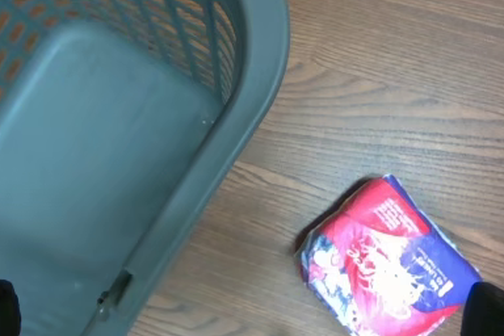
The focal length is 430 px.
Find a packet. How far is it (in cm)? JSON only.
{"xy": [387, 273], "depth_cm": 37.7}
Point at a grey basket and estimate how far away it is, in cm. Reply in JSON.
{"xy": [50, 50], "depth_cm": 45.9}
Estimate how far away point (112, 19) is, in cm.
40.7
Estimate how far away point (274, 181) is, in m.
0.46
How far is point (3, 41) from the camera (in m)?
0.41
